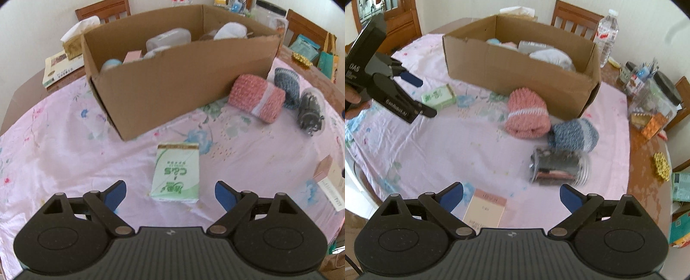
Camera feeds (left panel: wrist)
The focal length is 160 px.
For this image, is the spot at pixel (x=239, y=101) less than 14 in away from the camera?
yes
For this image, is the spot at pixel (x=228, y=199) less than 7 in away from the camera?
yes
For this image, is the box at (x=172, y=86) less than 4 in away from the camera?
no
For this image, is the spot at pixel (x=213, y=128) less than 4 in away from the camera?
no
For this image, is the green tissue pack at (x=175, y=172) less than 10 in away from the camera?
yes
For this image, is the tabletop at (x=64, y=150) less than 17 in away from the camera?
yes
